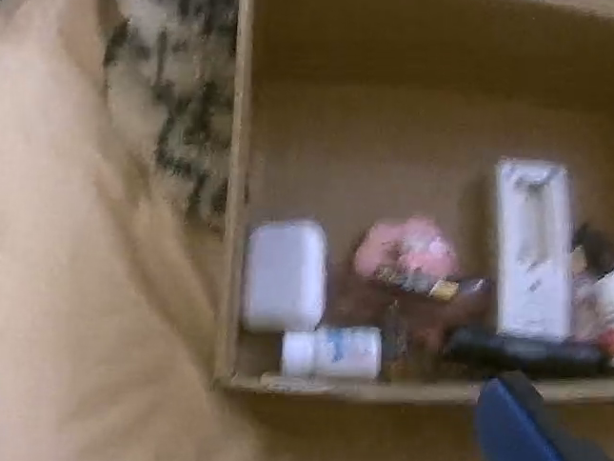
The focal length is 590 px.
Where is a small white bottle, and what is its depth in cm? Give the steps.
Position in the image: (331, 350)
Opposite edges: (282, 353), (381, 353)
Size in pixels = 381 - 282 = 99 px
Physical size ~ 4.8 cm
Depth = focal length * physical size / size in pixels = 590 * 4.8 / 99 = 28.6 cm
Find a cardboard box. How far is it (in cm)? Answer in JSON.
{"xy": [410, 53], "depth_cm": 30.5}
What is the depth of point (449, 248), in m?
0.31
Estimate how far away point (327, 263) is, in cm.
30.9
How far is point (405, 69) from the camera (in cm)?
32.1
